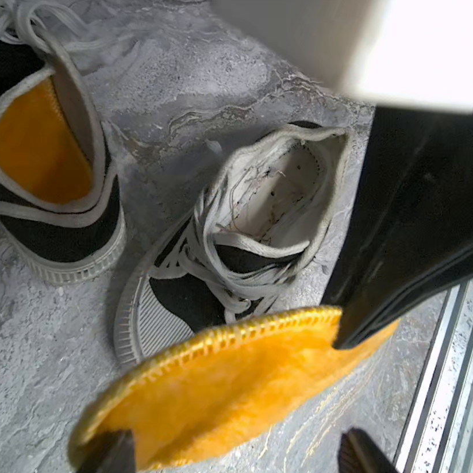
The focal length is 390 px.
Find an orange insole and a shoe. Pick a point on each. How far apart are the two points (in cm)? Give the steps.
Orange insole: at (37, 153), depth ≈ 26.2 cm
Shoe: at (216, 270), depth ≈ 24.1 cm
Difference across the image ≈ 14.3 cm
Depth difference = 26.2 − 24.1 = 2.1 cm
Total distance = √(difference across the image² + depth difference²) = √(14.3² + 2.1²) = 14.5 cm
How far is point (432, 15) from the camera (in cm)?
5.2
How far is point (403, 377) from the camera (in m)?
0.368
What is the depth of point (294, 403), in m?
0.147
